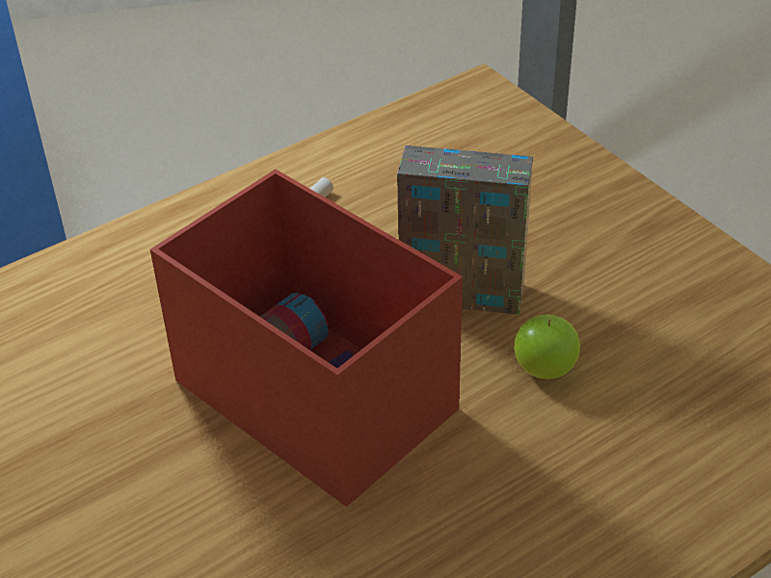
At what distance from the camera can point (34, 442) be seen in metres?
1.54

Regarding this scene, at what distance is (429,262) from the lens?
1.43 m

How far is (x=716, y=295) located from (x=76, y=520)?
0.87 metres

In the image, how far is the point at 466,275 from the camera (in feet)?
5.42

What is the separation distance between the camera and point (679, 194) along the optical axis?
321.6 centimetres

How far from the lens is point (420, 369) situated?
1441 mm

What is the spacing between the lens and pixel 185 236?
1.49 metres

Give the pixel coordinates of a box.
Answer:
(469, 219)

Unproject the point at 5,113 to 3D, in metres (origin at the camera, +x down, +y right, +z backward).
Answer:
(-0.336, -0.727, -2.434)

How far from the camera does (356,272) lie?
1551mm

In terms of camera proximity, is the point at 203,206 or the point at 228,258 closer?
the point at 228,258

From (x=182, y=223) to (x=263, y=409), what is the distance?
0.46 m

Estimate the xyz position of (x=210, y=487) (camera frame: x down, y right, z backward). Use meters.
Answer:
(0.232, -0.204, -1.483)

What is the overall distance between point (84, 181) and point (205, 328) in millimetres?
1954

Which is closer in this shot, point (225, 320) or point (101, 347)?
point (225, 320)

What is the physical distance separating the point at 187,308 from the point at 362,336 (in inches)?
9.87

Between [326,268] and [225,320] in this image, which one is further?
[326,268]

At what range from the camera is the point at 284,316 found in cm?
158.4
